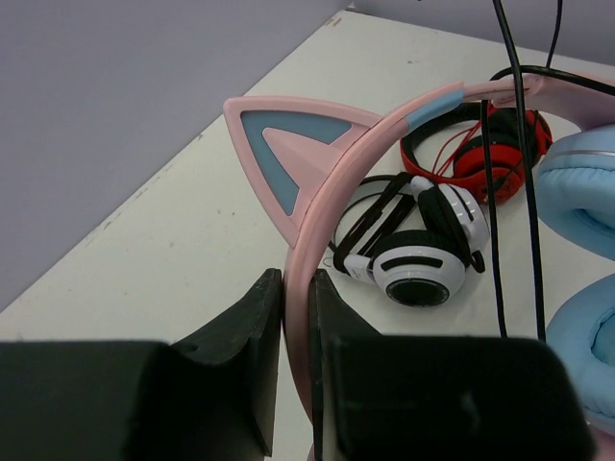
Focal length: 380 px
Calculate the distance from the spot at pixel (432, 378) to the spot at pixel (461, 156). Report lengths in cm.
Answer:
Roughly 47.4 centimeters.
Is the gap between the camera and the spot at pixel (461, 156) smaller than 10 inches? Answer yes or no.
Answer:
No.
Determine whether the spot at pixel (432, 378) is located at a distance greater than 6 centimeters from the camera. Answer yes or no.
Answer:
No.
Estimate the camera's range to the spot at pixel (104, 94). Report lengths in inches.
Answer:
Roughly 22.4 inches.
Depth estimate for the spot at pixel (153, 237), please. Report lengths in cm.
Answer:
Roughly 60.1 centimeters.
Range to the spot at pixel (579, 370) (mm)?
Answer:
Roughly 172 millimeters.
